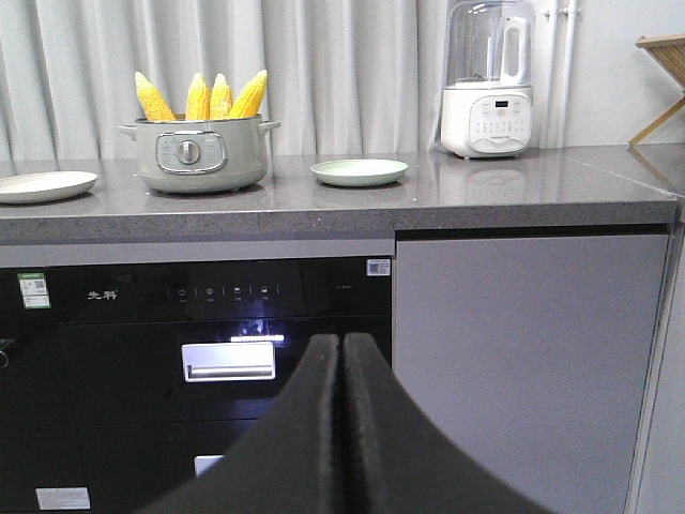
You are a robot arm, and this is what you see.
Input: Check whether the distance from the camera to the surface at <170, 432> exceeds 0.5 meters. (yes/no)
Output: Yes
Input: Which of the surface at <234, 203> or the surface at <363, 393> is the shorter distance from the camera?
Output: Looks like the surface at <363, 393>.
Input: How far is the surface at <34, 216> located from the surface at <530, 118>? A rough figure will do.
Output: It's about 1.04 meters.
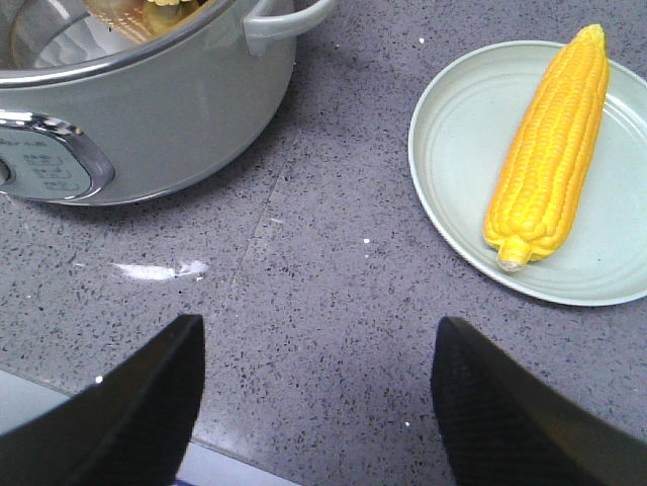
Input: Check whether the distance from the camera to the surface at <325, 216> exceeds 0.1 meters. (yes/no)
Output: Yes
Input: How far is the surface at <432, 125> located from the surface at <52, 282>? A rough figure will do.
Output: It's about 0.27 meters.
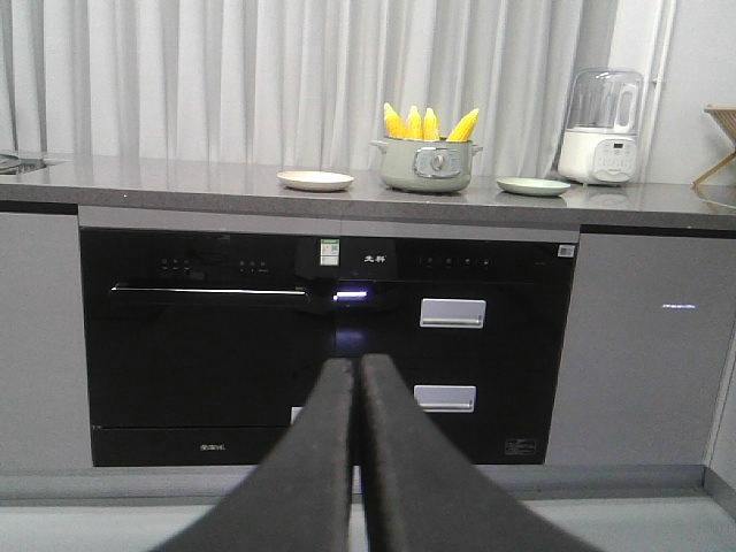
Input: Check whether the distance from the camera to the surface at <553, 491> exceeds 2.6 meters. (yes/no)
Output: No
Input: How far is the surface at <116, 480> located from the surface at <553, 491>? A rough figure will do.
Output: It's about 1.17 meters.
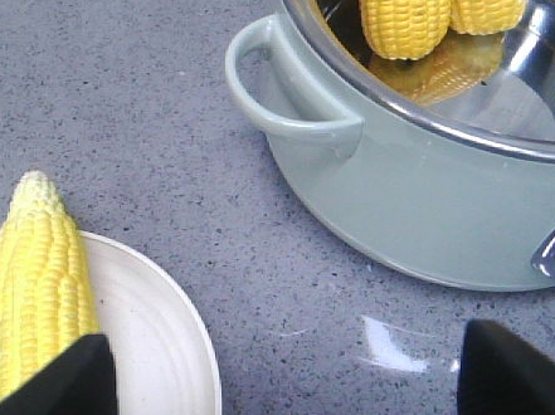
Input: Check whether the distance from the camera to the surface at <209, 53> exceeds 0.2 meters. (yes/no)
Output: Yes
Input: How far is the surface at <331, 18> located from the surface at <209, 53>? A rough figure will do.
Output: It's about 0.12 meters.
